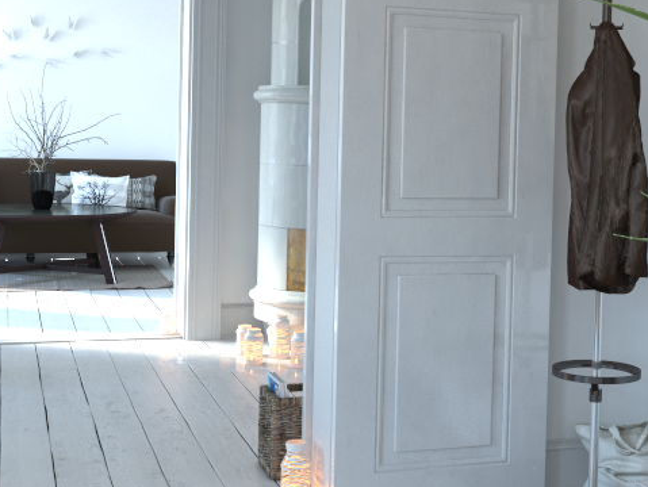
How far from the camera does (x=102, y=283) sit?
867 centimetres

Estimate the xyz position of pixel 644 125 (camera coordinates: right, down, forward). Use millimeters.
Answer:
(1018, -375, 3730)

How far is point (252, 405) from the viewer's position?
4992mm

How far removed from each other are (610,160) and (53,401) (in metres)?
2.77

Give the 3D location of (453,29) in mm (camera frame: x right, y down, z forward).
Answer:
(378, -626, 3457)

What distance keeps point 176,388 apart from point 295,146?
141 centimetres

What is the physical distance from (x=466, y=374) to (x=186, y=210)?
3140 millimetres

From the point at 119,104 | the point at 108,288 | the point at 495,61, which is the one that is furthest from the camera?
the point at 119,104

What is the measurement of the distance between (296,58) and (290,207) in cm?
75

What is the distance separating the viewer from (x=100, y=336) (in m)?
6.48

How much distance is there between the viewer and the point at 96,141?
1021 centimetres

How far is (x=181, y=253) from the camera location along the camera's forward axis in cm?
655

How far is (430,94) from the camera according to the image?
3.45 m

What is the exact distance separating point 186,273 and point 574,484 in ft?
10.3

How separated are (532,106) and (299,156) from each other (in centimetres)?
257

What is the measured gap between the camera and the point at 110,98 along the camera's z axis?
10195 millimetres

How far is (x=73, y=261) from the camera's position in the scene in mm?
9181

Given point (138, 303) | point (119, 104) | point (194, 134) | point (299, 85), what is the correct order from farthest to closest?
point (119, 104), point (138, 303), point (194, 134), point (299, 85)

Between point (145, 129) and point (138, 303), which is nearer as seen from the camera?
point (138, 303)

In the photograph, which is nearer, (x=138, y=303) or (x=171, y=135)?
(x=138, y=303)

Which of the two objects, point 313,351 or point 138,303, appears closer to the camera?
point 313,351

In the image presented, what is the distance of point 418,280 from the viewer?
3.50 metres

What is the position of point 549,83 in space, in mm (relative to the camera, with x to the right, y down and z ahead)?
(677, -481, 3541)
